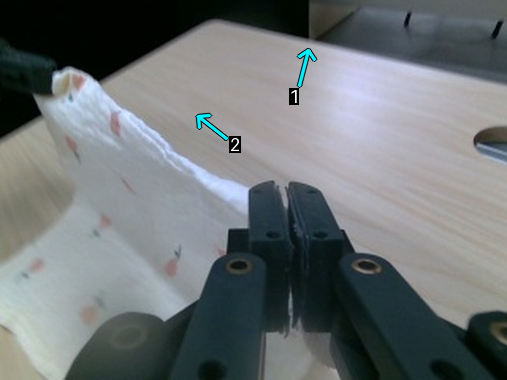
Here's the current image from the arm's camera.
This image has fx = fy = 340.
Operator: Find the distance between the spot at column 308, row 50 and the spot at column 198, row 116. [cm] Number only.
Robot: 19.3
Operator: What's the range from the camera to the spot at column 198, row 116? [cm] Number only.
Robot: 43.8
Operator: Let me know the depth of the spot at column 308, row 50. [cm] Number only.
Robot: 49.5
